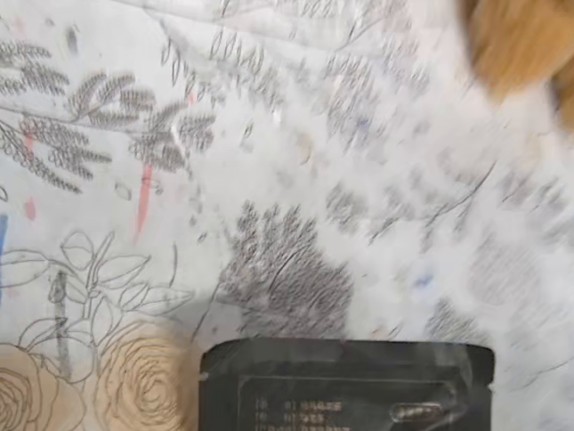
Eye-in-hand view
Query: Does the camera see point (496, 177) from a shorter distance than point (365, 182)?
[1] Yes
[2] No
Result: 2
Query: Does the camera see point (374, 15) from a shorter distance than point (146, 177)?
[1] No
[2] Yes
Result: 1
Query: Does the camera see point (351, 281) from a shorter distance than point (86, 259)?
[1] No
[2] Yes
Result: 1
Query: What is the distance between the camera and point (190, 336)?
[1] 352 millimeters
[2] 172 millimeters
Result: 2
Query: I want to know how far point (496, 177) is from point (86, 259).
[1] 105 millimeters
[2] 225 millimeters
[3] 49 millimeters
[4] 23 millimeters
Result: 2
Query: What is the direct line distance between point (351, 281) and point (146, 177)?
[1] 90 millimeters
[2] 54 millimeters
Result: 1
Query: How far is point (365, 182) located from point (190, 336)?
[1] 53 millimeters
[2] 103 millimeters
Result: 2
